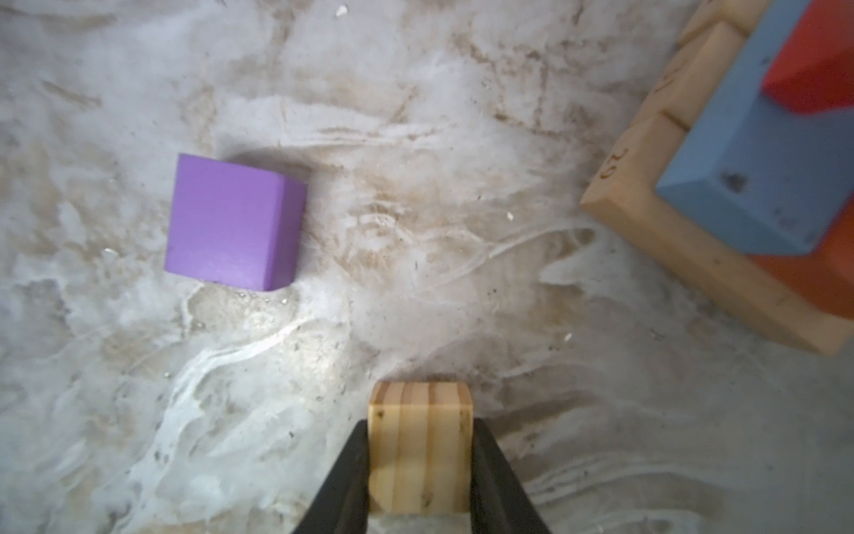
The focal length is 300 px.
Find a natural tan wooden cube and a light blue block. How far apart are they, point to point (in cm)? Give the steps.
Natural tan wooden cube: at (419, 414), depth ≈ 8.1 cm
Light blue block: at (757, 179), depth ≈ 6.3 cm
Offset across the image ≈ 8.9 cm
Depth offset = 8.1 - 6.3 = 1.8 cm
Straight-line distance = sqrt(offset across the image^2 + depth offset^2) = sqrt(8.9^2 + 1.8^2) = 9.1 cm
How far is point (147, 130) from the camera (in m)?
0.09
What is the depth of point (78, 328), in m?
0.10
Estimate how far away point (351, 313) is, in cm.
9.5
